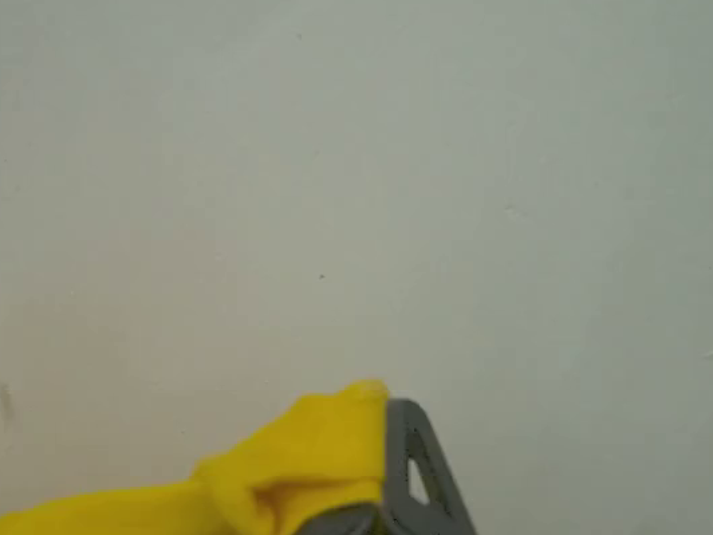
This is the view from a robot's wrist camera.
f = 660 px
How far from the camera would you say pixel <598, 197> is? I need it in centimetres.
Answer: 19.1
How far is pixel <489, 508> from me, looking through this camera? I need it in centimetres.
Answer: 19.8
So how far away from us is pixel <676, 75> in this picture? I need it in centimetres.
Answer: 18.6
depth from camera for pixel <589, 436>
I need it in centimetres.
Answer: 18.9
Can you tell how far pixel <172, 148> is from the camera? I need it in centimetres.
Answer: 19.9
